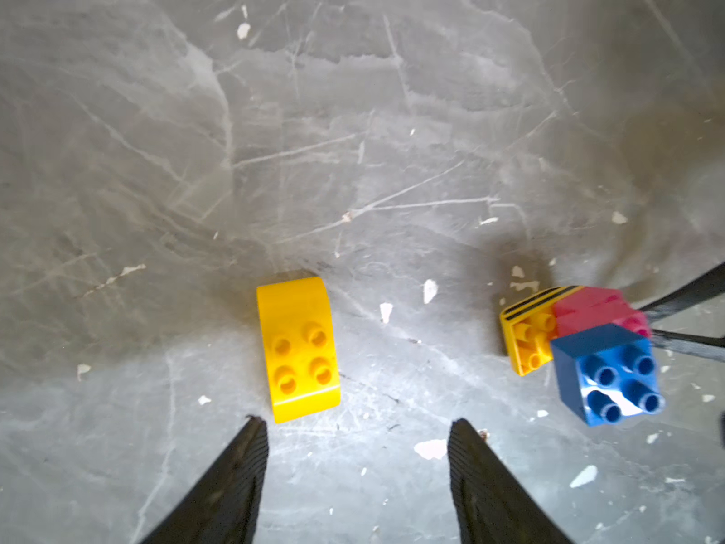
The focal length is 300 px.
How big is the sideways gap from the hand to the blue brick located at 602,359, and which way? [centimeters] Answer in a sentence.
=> The left/right gap between the gripper fingers and the blue brick located at 602,359 measures 10.6 centimeters to the right.
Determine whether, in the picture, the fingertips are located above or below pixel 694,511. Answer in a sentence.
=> In the picture, the fingertips are above pixel 694,511.
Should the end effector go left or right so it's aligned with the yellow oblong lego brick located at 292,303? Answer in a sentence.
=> For alignment with the yellow oblong lego brick located at 292,303, the direction of travel is left.
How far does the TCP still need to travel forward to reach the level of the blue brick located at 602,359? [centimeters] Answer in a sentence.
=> For the fingertips to be even with the blue brick located at 602,359, the arm must advance 3.6 centimeters.
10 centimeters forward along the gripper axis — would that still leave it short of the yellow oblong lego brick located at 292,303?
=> no
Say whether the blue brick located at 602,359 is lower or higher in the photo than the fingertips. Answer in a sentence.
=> In the photo, the blue brick located at 602,359 appears higher than the fingertips.
